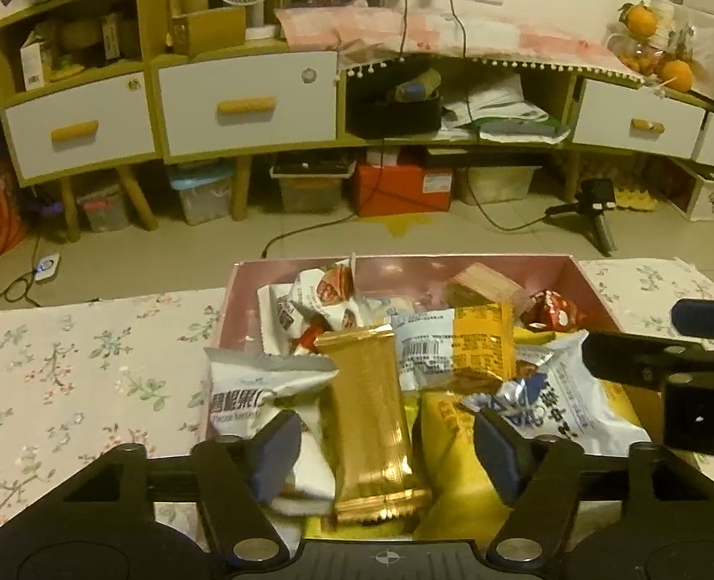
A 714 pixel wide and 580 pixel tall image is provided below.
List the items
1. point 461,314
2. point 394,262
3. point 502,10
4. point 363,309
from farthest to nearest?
point 502,10 → point 394,262 → point 363,309 → point 461,314

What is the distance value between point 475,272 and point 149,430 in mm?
233

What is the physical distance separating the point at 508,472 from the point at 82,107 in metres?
1.004

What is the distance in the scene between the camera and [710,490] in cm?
5.9

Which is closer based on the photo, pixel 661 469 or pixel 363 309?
pixel 661 469

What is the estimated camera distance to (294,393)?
0.666ft

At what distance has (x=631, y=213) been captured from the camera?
1.131m

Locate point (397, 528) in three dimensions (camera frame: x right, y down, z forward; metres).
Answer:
(0.016, 0.099, 0.168)

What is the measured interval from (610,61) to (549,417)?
1057 mm

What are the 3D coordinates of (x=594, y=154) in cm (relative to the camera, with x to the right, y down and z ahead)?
(65.5, -38.9, 108.8)

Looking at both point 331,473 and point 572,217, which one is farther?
point 572,217

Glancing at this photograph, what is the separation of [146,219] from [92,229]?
164mm

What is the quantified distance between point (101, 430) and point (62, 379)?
0.066 meters

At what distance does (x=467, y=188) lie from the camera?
107.1cm

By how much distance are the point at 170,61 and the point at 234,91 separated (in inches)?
5.89

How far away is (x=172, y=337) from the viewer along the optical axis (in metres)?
0.312

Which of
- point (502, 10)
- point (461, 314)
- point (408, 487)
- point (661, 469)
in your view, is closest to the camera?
point (661, 469)

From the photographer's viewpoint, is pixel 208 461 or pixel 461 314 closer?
pixel 208 461

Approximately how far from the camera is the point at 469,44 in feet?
2.691

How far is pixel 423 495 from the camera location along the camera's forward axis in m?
0.173

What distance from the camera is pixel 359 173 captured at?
3.261 feet

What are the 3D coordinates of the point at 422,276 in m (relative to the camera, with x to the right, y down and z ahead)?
(0.047, -0.010, 0.320)

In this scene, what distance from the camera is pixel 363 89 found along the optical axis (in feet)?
2.809
